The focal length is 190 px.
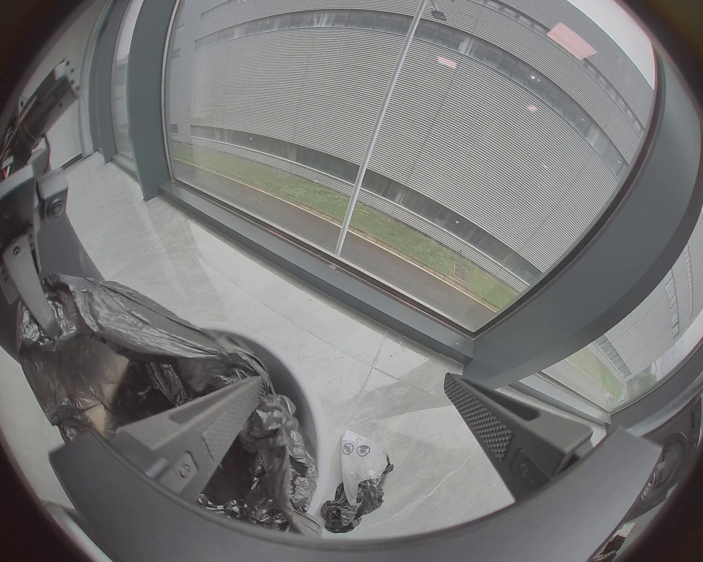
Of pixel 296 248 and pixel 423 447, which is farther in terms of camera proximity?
pixel 296 248

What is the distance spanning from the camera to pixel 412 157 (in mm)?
312

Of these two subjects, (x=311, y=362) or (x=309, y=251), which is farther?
(x=309, y=251)

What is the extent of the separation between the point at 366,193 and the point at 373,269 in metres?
0.20

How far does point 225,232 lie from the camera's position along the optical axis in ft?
1.76

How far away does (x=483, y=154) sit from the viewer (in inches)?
10.00

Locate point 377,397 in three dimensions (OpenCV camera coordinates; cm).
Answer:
(5.7, 25.6, 37.9)

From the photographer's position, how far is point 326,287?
0.50 m

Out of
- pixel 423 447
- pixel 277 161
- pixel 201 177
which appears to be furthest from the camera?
pixel 201 177

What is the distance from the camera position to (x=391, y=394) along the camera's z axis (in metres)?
0.39

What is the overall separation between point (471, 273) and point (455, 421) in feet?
1.21

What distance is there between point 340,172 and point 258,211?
1.041 feet

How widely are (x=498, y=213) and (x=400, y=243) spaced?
22.3 centimetres

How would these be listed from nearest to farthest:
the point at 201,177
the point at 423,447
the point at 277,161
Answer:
the point at 423,447 → the point at 277,161 → the point at 201,177

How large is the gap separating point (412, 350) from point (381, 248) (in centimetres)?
27.7

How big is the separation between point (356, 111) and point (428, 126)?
5.47 inches

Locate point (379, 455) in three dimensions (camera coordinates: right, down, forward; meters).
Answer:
(0.048, 0.298, 0.251)

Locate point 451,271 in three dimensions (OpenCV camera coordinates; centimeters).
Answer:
(24.1, -2.3, 42.7)

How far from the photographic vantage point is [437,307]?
50.8cm

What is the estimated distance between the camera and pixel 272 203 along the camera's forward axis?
1.660 feet

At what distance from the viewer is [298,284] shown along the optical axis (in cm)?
51.1

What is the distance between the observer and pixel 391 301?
19.56 inches
